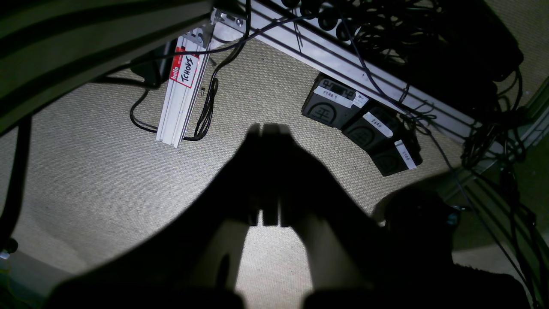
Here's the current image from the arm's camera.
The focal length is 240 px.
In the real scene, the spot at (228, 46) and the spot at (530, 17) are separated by 66.2cm, point to point.
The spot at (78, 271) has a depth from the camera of 116.7cm.
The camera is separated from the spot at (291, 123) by 65.2cm.
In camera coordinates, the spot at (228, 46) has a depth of 46.6cm.
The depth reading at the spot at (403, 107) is 53.5cm.
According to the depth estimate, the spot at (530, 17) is 50.4cm from the camera.
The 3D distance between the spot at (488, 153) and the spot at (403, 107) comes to 25.8cm.
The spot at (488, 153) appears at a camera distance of 57.3cm.
